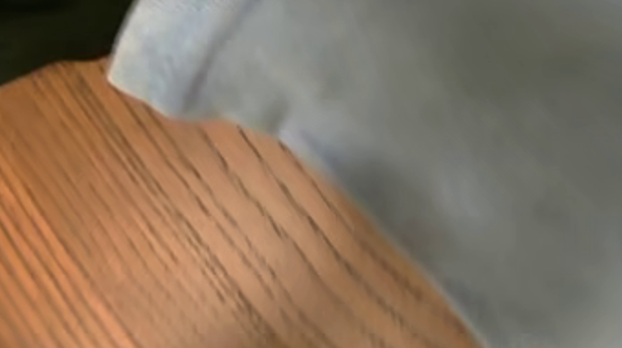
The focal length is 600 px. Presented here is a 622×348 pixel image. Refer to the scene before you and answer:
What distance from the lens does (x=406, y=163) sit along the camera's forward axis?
135 millimetres

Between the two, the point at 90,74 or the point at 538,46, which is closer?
the point at 538,46

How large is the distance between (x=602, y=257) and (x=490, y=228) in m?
0.024

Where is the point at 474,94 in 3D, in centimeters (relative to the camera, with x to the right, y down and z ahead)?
(3.5, -1.7, 12.7)

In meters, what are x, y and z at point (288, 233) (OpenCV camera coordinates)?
(-0.005, 0.015, 0.149)

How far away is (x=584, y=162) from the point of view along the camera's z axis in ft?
0.401

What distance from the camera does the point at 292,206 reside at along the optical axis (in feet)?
0.482

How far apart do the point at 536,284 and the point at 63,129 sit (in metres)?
0.129

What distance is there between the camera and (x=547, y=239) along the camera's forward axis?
0.128 metres

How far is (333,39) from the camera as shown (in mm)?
130

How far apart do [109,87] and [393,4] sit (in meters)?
0.078

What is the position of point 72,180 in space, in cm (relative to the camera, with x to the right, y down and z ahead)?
(-6.7, 0.2, 16.8)

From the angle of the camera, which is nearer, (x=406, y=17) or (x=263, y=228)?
(x=406, y=17)

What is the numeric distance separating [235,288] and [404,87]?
6.9cm

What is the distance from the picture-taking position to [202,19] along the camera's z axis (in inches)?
4.88

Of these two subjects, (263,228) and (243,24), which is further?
(263,228)

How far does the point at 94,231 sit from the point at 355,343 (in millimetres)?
79

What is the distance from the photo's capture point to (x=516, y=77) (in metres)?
0.123

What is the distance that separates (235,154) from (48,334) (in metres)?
0.090

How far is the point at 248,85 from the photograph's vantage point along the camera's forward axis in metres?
0.136

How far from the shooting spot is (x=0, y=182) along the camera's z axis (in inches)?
6.99
